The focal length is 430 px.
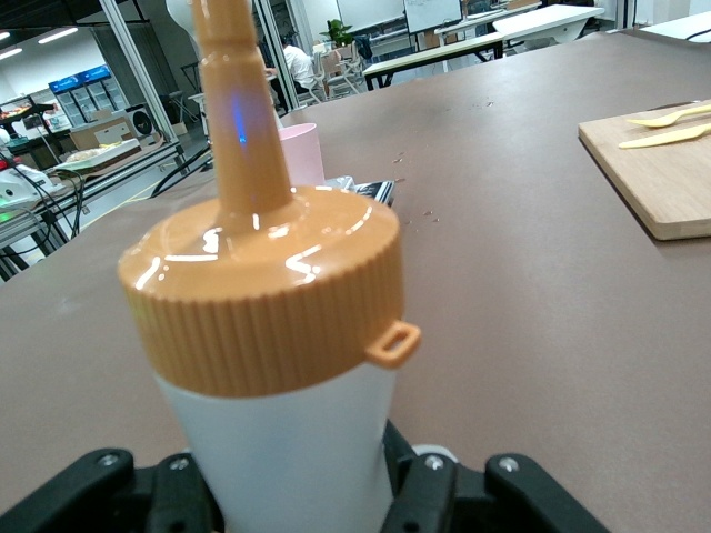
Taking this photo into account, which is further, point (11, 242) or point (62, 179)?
point (62, 179)

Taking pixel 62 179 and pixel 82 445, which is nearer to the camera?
pixel 82 445

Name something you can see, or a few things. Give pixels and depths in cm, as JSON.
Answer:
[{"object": "sauce", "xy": [272, 366], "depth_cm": 6.7}, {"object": "pink cup", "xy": [299, 153], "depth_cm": 49.1}]

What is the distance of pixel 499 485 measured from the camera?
102 millimetres

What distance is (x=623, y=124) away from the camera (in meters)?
0.56

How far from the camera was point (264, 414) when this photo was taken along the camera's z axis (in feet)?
0.23

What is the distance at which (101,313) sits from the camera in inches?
19.49

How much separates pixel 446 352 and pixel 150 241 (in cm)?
24.9

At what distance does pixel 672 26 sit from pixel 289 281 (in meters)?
1.57

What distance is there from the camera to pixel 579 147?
56.9cm

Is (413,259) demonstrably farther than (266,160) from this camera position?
Yes

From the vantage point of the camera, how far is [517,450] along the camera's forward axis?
0.22 meters

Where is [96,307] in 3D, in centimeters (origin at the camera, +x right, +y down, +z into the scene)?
(-31.6, 4.7, 51.5)

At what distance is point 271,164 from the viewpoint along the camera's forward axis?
0.250ft

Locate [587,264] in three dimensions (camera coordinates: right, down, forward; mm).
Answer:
(183, -3, 341)

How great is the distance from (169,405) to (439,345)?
206 millimetres

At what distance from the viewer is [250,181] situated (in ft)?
0.25

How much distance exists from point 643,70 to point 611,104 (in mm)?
237
